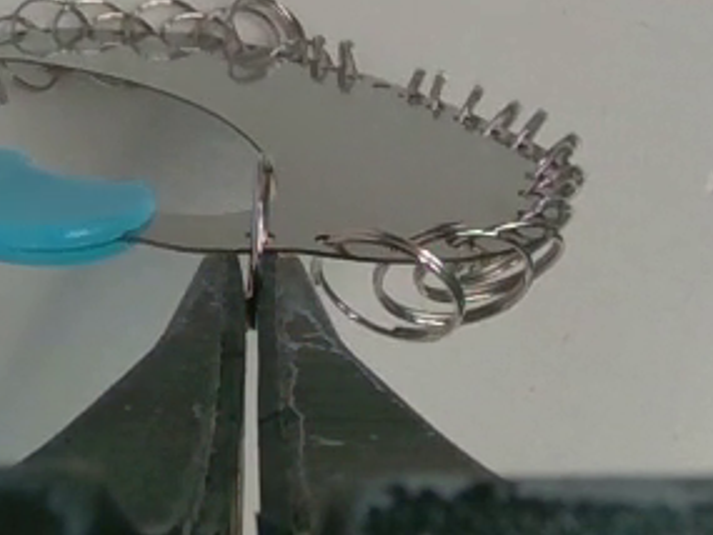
Estimate, in the real 3D scene, the distance from the surface at (526, 131) to the surface at (161, 316). Measure in cm. Answer in a sentence.
The distance from the surface at (526, 131) to the surface at (161, 316) is 10 cm.

I'm wondering how far the surface at (511, 108) is from the surface at (293, 463). Measure in cm. Answer in a sentence.
The distance separating the surface at (293, 463) and the surface at (511, 108) is roughly 21 cm.

Distance to the surface at (706, 71) exceeds distance to the surface at (258, 183) by how much? Measure in cm. Answer in a sentence.
Relative to the surface at (258, 183), the surface at (706, 71) is further back by 4 cm.

Please report the distance between the lens and the surface at (526, 131). Measure in cm. Answer in a sentence.
The depth at the surface at (526, 131) is 28 cm.

Given 6 cm, is the surface at (424, 468) nearer the camera than that? Answer yes or no.
no

Depth check: is the surface at (511, 108) in front of the surface at (293, 463) from the camera's point of view? Answer yes or no.
no

What's the z-distance of the surface at (161, 316) from the camera? Measure in cm. Answer in a sentence.
Seen from the camera, the surface at (161, 316) lies at a depth of 27 cm.

